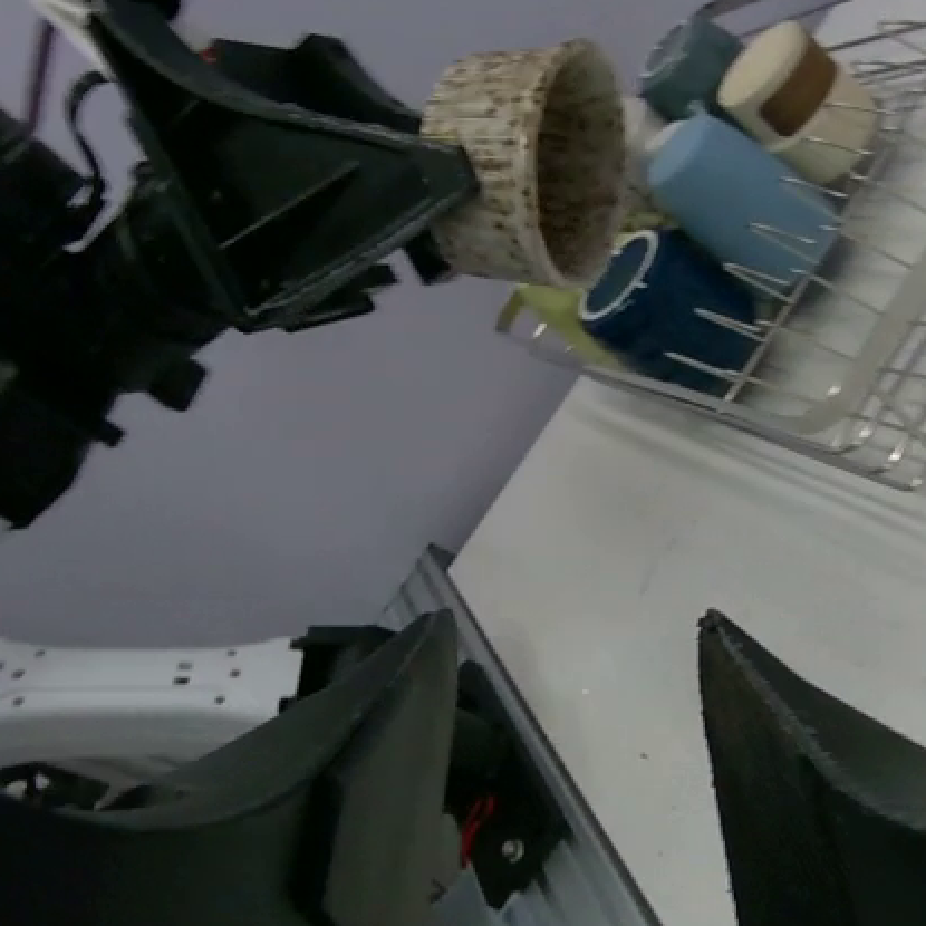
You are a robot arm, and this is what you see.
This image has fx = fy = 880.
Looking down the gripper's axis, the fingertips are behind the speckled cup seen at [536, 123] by 14 centimetres.
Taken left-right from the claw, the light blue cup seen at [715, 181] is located 8 centimetres right.
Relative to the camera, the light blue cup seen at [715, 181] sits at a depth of 52 centimetres.
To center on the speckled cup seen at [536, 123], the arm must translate left.
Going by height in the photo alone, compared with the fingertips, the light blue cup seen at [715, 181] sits higher.
